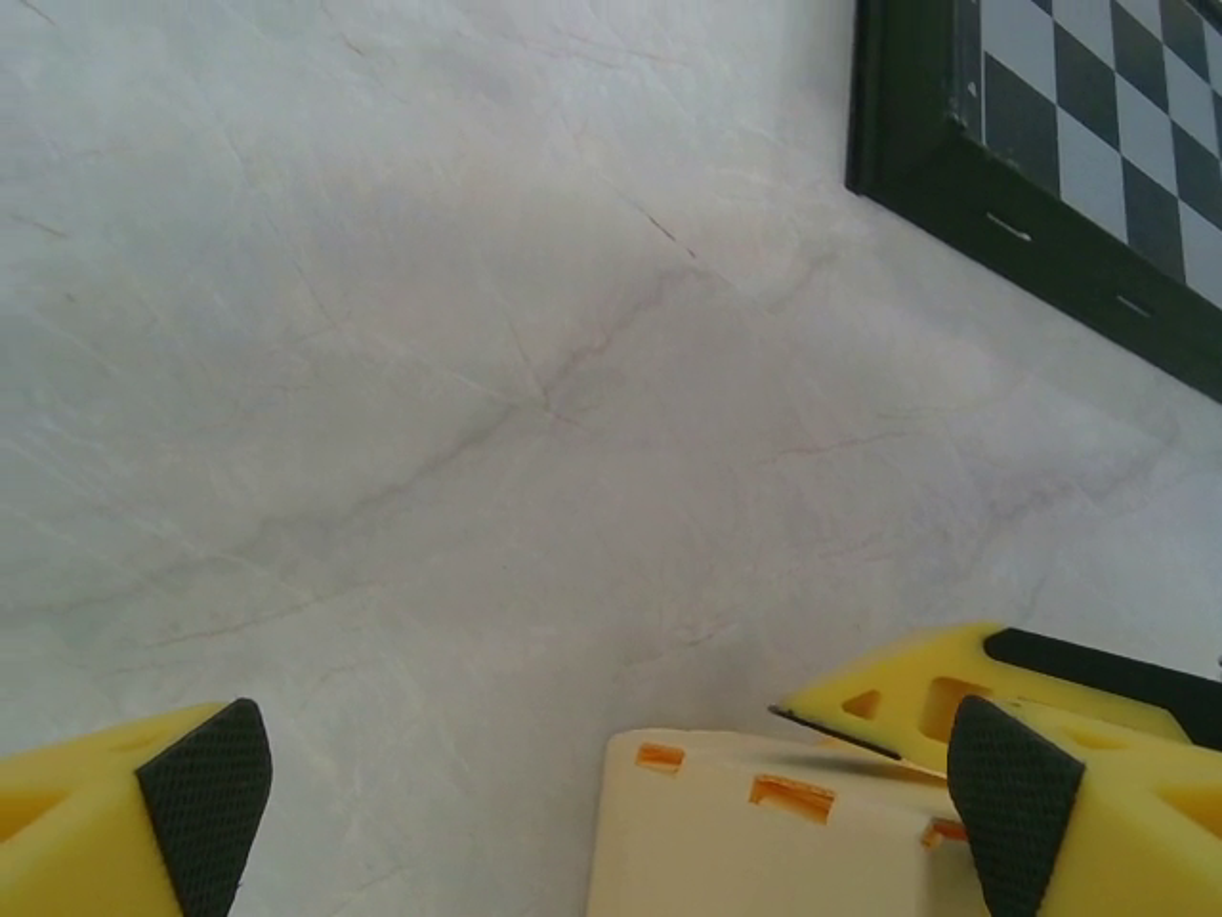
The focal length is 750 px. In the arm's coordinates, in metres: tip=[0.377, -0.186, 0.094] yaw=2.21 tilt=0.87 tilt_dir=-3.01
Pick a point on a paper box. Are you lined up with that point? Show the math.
Paper box: at (764, 841)
Going straight down, the gripper lands at: (423, 715)
Offset right in the picture ~ 0.039 m
Offset up in the picture ~ -0.018 m
Picture right, in the arm's axes = (cos(yaw), sin(yaw)) = (cos(2.21), sin(2.21)) = (-0.597, 0.803)
Picture up, in the arm's axes = (-sin(yaw), cos(yaw)) = (-0.803, -0.597)
Move = offset right * picture right + offset up * picture up = 0.039 * (-0.597, 0.803) + (-0.018) * (-0.803, -0.597) = (-0.009, 0.042) m
New position = tip + move = (0.377, -0.186) + (-0.009, 0.042) = (0.368, -0.144) m
Length of the move = sqrt((-0.009)**2 + 0.042**2) = 0.043 m
Lined up (within 0.02 m)? 0.043 >= 0.02, so no
